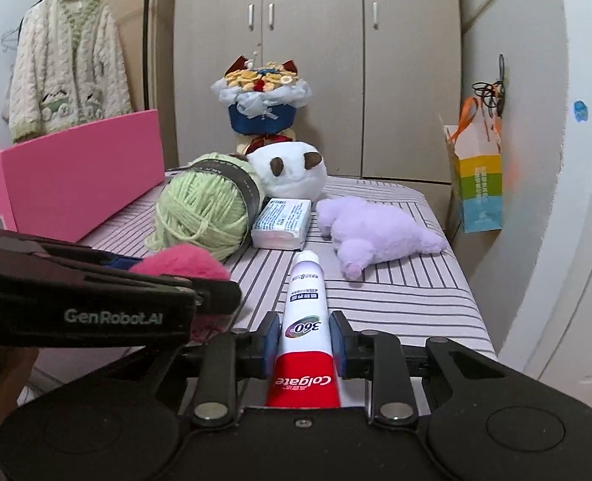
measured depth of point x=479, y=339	15.7 centimetres
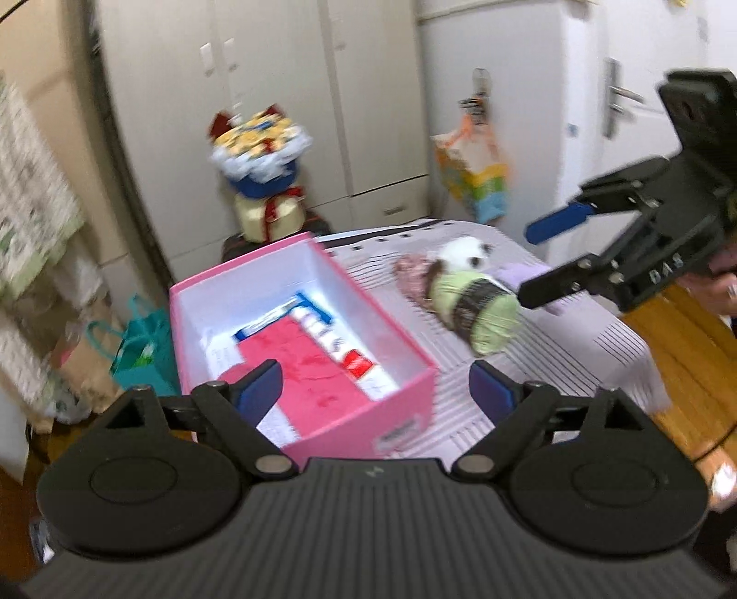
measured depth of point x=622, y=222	90.2 centimetres
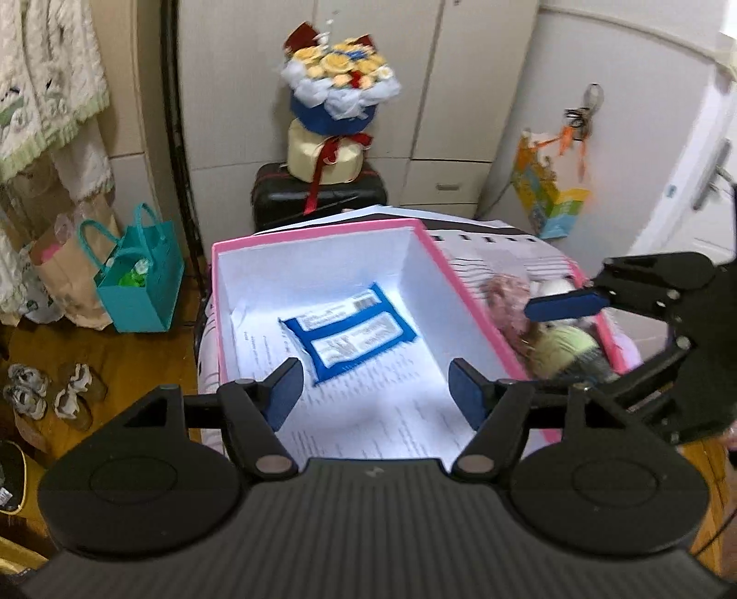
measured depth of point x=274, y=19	64.5 centimetres
